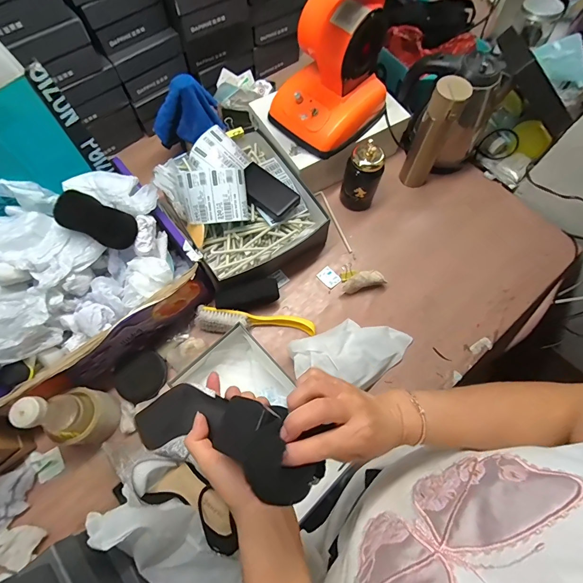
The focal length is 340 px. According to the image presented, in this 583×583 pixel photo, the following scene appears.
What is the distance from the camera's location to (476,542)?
0.229 metres

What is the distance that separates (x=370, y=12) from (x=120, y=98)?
1.819 ft

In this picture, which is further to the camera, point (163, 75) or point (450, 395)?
point (163, 75)

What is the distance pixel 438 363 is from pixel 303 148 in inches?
20.17

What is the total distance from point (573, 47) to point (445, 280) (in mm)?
635

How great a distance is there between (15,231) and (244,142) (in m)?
0.499

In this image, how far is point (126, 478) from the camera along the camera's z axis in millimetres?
518

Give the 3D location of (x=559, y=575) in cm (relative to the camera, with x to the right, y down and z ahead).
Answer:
(14.7, 15.6, 18.5)

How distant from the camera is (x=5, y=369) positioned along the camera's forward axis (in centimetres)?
56.1

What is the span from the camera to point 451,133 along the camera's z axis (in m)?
0.781

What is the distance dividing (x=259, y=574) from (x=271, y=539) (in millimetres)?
28

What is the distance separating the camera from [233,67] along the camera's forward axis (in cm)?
87.0

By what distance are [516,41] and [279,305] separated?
78.2 cm

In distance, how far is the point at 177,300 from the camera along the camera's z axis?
62.7cm

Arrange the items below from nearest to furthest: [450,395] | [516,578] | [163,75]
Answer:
[516,578], [450,395], [163,75]

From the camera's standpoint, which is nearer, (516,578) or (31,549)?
(516,578)

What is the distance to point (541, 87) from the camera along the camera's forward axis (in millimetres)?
763

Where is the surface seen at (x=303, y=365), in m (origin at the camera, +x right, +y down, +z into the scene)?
(0.020, 0.128, 0.587)

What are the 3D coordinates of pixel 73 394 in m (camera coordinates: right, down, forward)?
(-0.360, 0.170, 0.559)

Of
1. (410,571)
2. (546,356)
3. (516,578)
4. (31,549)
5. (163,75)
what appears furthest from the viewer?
(546,356)

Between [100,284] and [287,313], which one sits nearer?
[100,284]

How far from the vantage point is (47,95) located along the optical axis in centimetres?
50.4

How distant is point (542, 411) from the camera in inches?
13.46
